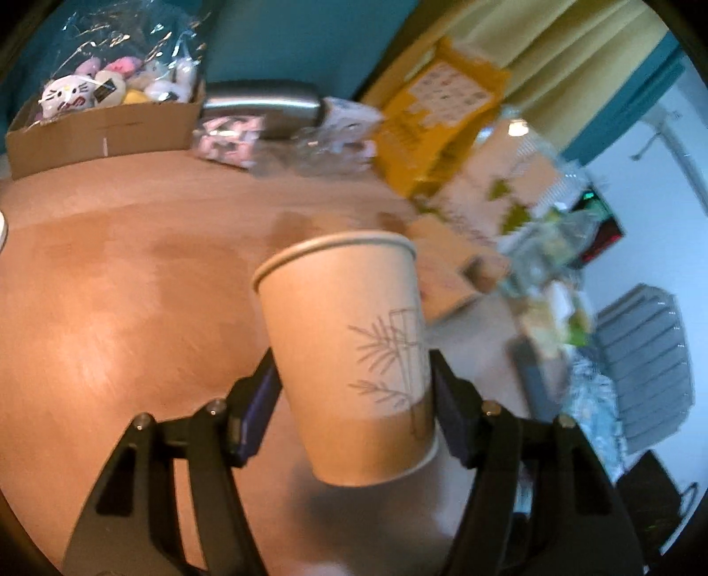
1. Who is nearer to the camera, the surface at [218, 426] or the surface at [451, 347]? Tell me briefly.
That would be the surface at [218, 426].
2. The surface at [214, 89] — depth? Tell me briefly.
That's 23.1 cm.
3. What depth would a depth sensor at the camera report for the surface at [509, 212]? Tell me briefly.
It's roughly 33.0 cm from the lens.
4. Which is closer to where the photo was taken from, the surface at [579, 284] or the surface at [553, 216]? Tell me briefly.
The surface at [553, 216] is closer to the camera.
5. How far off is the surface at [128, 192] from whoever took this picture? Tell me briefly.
18.3 cm.
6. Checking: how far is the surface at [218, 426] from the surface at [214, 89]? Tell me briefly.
roughly 34.7 cm
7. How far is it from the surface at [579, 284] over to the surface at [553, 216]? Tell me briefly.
20.5 cm
